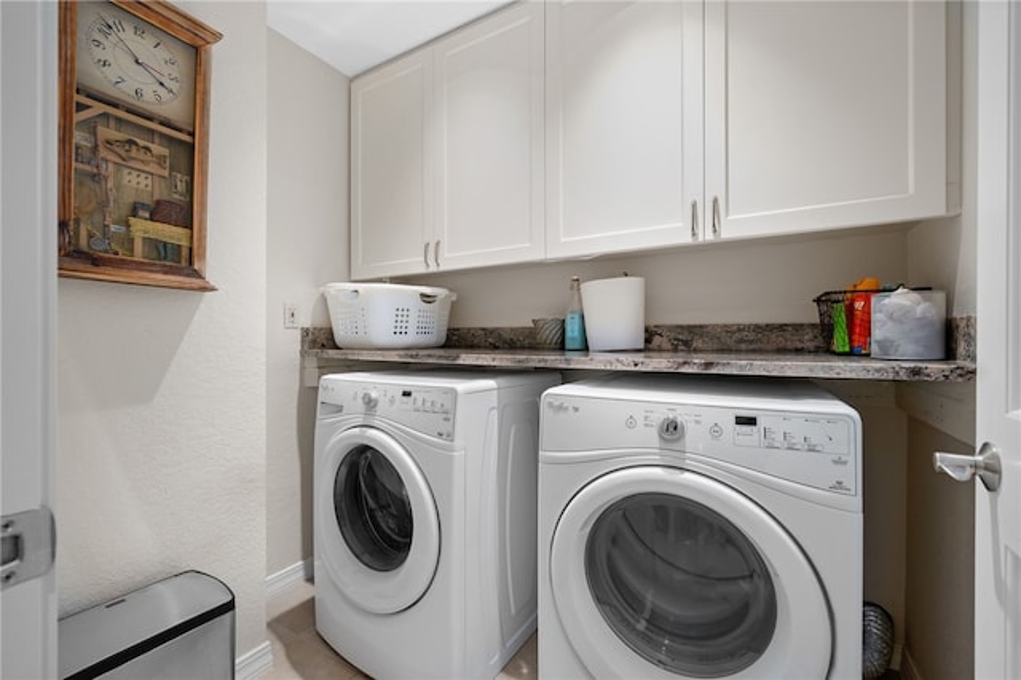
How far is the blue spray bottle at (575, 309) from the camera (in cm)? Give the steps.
Endpoints: (571, 276), (577, 351)
Actual size: about 30.7 cm
Apparent size = sqrt((577 - 571)^2 + (351 - 276)^2) = 75 px
Focal length: about 460 px
Distance from the camera = focal length * actual size / apparent size = 460 * 30.7 / 75 = 188.3 cm
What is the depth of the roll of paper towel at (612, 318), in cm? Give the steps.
Endpoints: (613, 276), (613, 351)
Actual size: about 27.8 cm
Apparent size = 351 - 276 = 75 px
Distance from the camera = focal length * actual size / apparent size = 460 * 27.8 / 75 = 170.5 cm
